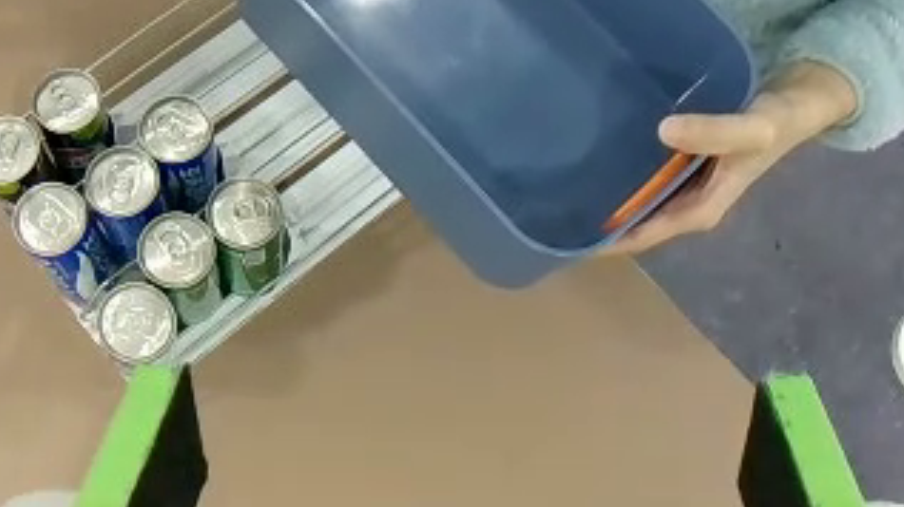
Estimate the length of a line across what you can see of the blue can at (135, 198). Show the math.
True size ≈ 4.9 cm
Endpoints: (94, 219), (158, 187)
Apparent size = √((158 − 94)² + (219 − 187)²) = 72 px
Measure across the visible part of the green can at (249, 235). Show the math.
True size ≈ 4.8 cm
Endpoints: (217, 244), (286, 227)
Apparent size = √((286 − 217)² + (244 − 227)²) = 71 px
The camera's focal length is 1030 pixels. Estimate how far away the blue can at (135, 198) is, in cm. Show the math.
Distance = focal length × true size ÷ apparent size = 1030 × 4.9 ÷ 72 = 70.1 cm
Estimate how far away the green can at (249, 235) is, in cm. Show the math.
Distance = focal length × true size ÷ apparent size = 1030 × 4.8 ÷ 71 = 69.6 cm
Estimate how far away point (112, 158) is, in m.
0.675
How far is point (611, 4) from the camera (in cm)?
65.0
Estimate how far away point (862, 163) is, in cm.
196.9
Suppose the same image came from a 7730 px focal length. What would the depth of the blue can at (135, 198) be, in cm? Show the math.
Distance = focal length × true size ÷ apparent size = 7730 × 4.9 ÷ 72 = 526.1 cm
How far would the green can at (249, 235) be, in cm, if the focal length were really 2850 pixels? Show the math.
Distance = focal length × true size ÷ apparent size = 2850 × 4.8 ÷ 71 = 192.7 cm
